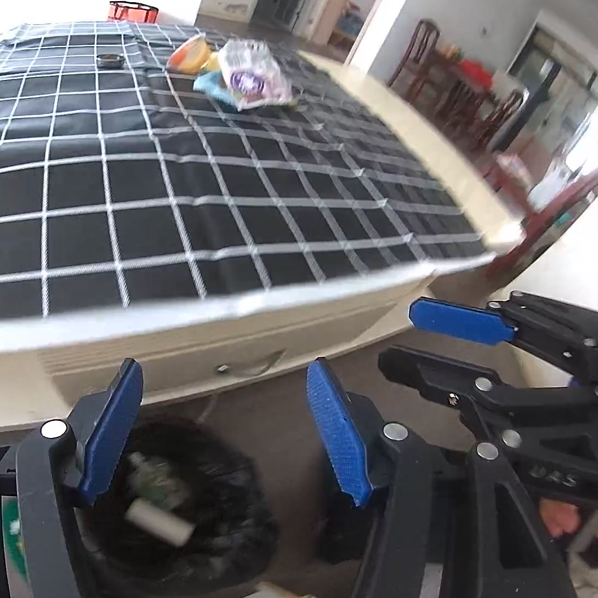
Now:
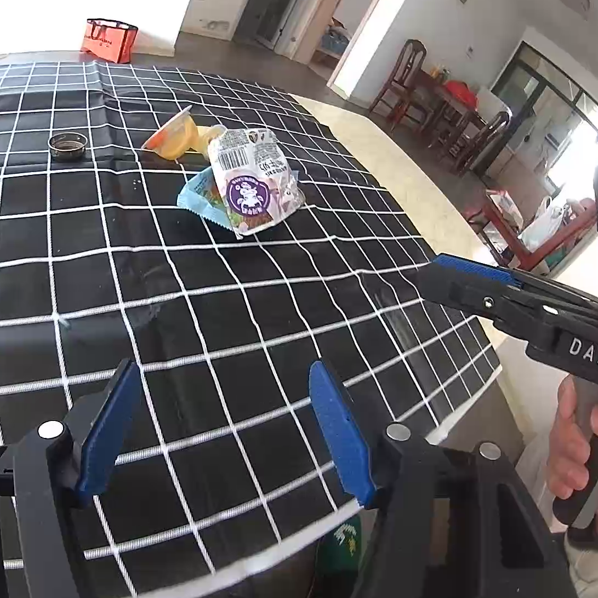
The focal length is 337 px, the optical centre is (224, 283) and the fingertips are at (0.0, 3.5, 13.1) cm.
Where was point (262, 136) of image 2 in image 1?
[258, 47]
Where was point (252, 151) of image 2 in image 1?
[250, 55]
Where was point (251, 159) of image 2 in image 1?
[249, 60]
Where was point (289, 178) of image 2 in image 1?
[280, 77]
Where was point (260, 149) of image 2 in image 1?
[256, 55]
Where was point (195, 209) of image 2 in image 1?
[206, 90]
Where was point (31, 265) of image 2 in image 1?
[83, 113]
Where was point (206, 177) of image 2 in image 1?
[216, 75]
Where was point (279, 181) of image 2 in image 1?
[271, 76]
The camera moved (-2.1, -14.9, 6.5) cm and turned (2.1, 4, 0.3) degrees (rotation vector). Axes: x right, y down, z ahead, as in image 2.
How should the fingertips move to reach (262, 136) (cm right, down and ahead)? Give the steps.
In image 1: (258, 47)
Lens distortion: too large to triangulate
Depth ≈ 30.7 cm
Right of the camera ≈ 3.7 cm
Down from the camera ≈ -14.4 cm
Offset = (right, down, depth) - fingertips = (3.7, -14.4, 30.7) - (0.0, 3.5, 13.1) = (3.7, -17.9, 17.6) cm
Between the fingers? no
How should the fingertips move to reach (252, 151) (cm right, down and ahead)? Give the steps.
In image 1: (250, 55)
Lens distortion: too large to triangulate
Depth ≈ 29.8 cm
Right of the camera ≈ 2.6 cm
Down from the camera ≈ -12.4 cm
Offset = (right, down, depth) - fingertips = (2.6, -12.4, 29.8) - (0.0, 3.5, 13.1) = (2.6, -15.9, 16.7) cm
Between the fingers? no
